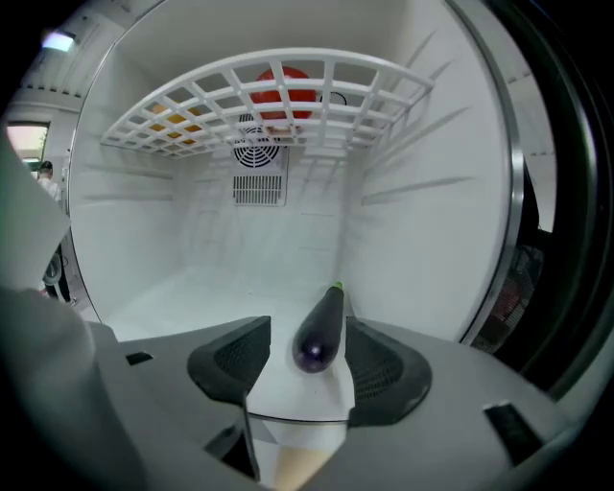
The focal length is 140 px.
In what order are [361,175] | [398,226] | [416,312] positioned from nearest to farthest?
[416,312], [398,226], [361,175]

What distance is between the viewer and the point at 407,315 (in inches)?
3.44

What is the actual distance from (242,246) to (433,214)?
0.270 m

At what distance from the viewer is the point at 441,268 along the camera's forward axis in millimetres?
64

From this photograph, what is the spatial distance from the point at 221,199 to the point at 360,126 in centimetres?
24.5

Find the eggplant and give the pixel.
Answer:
(318, 332)

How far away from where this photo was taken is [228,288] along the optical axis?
0.888 ft

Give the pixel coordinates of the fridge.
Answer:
(422, 220)

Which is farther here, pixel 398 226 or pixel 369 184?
pixel 369 184

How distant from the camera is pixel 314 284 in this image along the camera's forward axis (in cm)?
26.6

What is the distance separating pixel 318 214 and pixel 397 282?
16.4cm

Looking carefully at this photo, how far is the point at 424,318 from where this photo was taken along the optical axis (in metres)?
0.071

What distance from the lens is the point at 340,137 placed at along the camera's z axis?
6.23 inches

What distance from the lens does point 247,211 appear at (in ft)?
0.783

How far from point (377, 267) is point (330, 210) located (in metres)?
0.126

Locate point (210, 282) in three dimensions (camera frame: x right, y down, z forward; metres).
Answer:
(-0.208, 0.080, 0.272)

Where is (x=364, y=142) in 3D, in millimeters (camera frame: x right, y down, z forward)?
(74, -133, 158)

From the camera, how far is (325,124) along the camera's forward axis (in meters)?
0.126

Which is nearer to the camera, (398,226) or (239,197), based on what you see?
(398,226)
